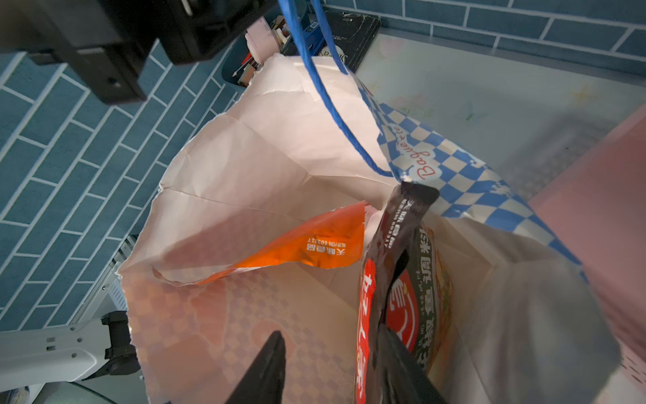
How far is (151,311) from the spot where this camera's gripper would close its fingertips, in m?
0.185

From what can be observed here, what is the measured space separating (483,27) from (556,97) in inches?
6.85

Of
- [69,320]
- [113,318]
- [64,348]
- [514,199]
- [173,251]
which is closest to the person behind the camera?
[514,199]

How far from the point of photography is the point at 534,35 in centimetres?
38.2

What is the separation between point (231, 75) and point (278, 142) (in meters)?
0.489

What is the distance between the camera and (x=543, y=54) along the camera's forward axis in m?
0.395

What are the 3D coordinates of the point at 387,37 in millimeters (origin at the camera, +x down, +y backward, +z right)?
(-355, -503, 137)

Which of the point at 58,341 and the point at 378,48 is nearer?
the point at 58,341

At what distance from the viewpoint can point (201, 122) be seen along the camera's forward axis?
24.82 inches

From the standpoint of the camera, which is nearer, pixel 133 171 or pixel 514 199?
pixel 514 199

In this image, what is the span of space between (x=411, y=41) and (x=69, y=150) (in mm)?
730

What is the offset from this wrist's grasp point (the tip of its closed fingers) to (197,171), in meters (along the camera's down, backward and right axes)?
(-0.083, -0.109, -0.116)

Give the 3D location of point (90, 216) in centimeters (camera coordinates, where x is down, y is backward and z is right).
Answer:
(1.6, -52.6, -54.8)

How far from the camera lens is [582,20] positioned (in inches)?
13.03

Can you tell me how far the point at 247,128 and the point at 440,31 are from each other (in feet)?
1.581

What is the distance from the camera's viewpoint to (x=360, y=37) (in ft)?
1.647

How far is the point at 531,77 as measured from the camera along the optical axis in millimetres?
384

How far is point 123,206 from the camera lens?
56.9 cm

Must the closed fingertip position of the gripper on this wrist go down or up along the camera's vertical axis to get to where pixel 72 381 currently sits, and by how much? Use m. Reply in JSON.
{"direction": "down", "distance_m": 0.166}

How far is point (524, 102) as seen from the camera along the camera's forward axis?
1.239 feet

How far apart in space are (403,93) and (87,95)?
0.618 metres

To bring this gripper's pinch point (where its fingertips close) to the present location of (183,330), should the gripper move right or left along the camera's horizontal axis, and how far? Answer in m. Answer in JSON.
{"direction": "left", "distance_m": 0.131}

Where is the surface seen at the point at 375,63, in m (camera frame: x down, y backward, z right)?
(-0.297, -0.494, 0.108)

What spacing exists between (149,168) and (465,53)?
75.6cm

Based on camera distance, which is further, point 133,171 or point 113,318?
point 133,171

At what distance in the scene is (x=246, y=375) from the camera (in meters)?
0.069

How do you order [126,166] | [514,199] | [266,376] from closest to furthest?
[266,376] → [514,199] → [126,166]
